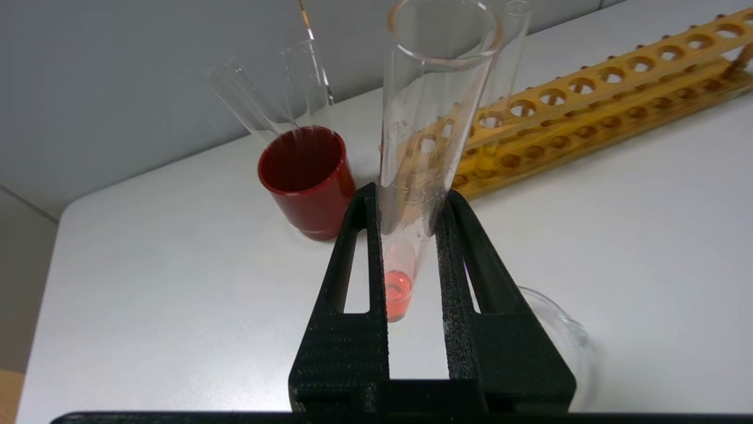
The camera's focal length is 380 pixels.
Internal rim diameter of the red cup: 7.3 centimetres
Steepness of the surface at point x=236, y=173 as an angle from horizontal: 0 deg
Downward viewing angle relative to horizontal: 55 deg
